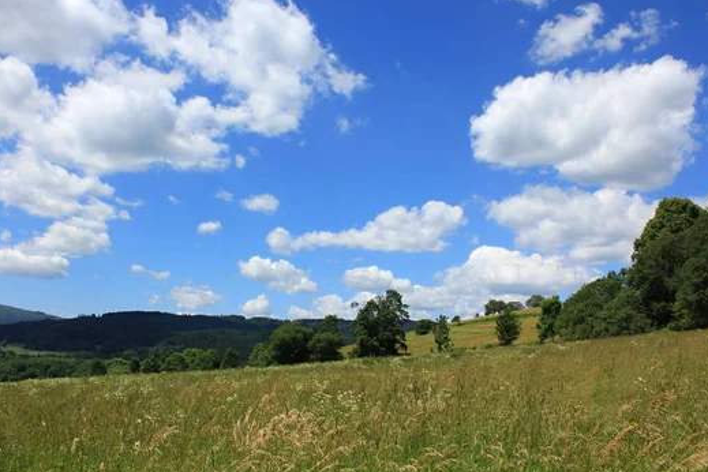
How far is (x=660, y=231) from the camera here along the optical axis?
2781 inches

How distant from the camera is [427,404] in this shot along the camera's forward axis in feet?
20.2

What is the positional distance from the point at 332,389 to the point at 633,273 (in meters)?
66.5

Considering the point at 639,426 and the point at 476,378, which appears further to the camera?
the point at 476,378

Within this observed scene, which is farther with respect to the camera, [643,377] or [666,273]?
[666,273]

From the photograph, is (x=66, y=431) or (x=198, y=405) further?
(x=198, y=405)

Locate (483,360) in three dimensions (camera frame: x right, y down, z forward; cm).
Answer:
(403, 390, 1558)

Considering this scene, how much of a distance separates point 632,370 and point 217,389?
797 cm

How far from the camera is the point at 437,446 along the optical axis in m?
5.13

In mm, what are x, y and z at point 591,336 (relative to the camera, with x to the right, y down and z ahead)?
(30117, 12730, 63730)

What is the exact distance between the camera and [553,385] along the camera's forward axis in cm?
796

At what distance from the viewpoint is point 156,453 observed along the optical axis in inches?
202

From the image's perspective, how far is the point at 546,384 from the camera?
8.19 meters

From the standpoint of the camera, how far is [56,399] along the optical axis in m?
10.1

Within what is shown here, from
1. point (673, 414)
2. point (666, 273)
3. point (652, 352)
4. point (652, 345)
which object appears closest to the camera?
point (673, 414)

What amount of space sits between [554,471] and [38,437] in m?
6.01

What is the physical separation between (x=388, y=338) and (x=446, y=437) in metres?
76.3

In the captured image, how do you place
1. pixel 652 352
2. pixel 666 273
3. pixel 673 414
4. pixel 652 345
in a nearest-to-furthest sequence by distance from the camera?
1. pixel 673 414
2. pixel 652 352
3. pixel 652 345
4. pixel 666 273

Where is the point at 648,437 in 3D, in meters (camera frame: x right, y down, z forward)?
(3.11, 2.13, 5.34)

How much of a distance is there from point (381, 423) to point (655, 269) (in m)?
65.3

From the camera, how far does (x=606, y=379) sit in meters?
8.76

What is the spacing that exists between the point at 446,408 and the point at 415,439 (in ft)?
3.40

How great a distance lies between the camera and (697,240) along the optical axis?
52.2 meters
